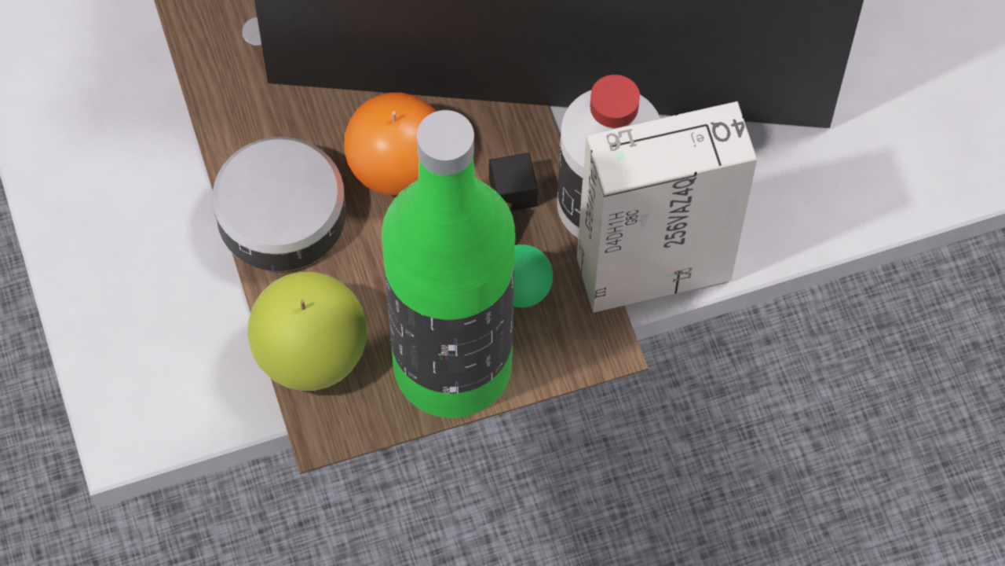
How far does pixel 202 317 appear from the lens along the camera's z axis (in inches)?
61.39

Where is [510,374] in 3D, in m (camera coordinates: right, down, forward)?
(0.005, 0.058, 1.541)

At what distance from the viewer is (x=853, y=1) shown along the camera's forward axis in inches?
58.08

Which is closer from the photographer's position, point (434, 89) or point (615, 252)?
point (615, 252)

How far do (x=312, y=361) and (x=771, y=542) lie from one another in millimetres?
1050

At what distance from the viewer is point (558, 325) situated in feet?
5.104

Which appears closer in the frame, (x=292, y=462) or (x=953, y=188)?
(x=953, y=188)

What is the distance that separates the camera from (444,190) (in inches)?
51.06

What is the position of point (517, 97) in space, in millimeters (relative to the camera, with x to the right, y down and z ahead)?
(10, -124, 1619)

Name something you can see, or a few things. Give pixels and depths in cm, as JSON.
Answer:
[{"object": "ball", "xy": [531, 276], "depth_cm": 152.9}, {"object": "block", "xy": [514, 180], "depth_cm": 157.0}]

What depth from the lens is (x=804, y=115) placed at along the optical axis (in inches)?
63.26

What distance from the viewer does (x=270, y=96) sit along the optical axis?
5.337 feet

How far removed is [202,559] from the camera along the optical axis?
2.424 meters

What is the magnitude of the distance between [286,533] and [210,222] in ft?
2.941

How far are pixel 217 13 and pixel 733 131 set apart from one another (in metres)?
0.414

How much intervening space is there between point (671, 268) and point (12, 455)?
3.730ft

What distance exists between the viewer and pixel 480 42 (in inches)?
61.33

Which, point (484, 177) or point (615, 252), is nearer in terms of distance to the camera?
point (615, 252)
